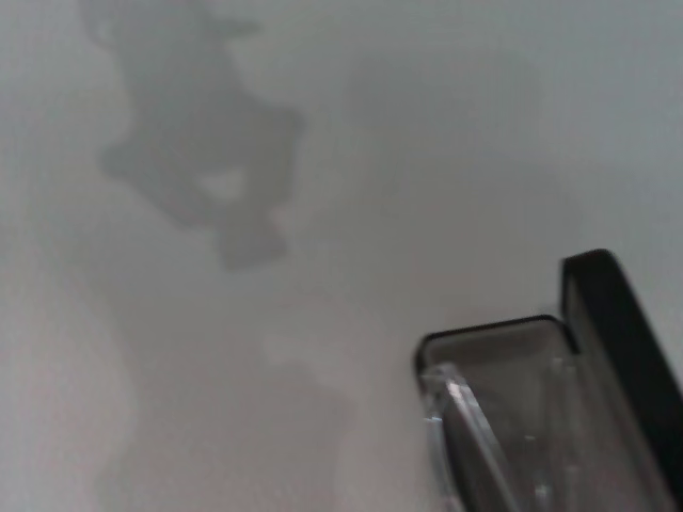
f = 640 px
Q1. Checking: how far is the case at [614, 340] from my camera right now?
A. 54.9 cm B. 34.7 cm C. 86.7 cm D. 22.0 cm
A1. D. 22.0 cm

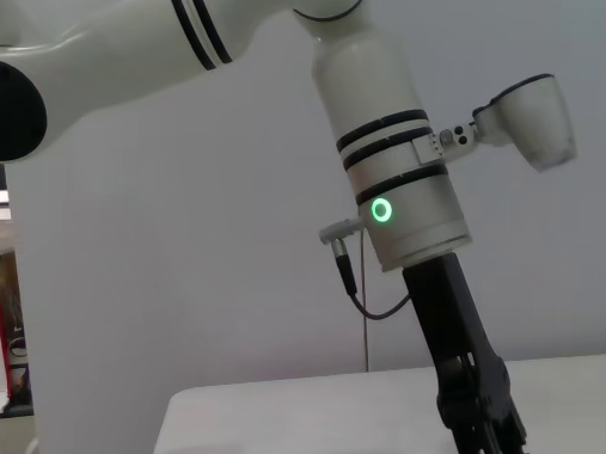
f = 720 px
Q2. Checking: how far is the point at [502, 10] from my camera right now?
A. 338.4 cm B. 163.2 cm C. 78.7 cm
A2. C. 78.7 cm

